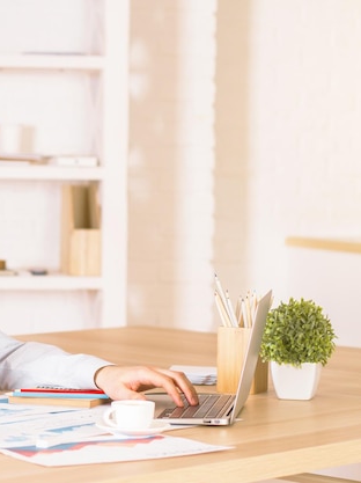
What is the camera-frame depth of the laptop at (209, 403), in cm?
348.4
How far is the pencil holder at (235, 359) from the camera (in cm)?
372.7
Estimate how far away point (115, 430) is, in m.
3.269
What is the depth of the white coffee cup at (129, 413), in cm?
327.4
